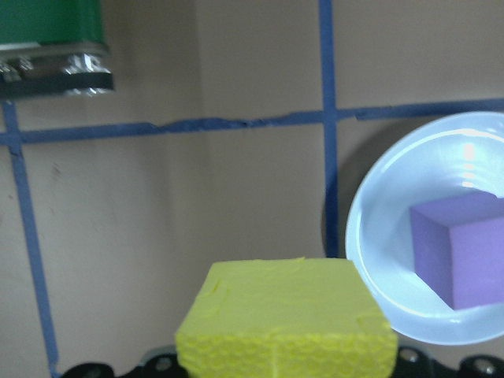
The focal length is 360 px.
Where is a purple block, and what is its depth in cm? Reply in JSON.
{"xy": [457, 231], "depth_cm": 24.9}
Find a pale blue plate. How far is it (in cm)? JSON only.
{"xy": [452, 157], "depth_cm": 28.3}
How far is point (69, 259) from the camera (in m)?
0.30
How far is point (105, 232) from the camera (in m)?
0.29
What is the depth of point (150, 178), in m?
0.29
